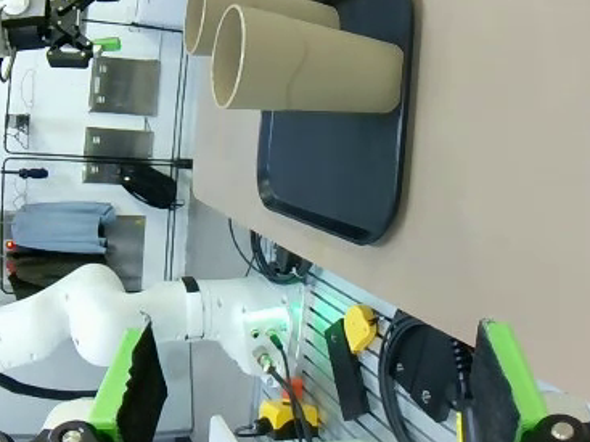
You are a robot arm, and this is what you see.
**Can you estimate how long the tan cup near x=275, y=63 is? Use millimetres.**
Probably 167 millimeters.

**Set the gripper width for the tan cup near x=275, y=63: how wide is it? Use millimetres.**
72 millimeters wide.

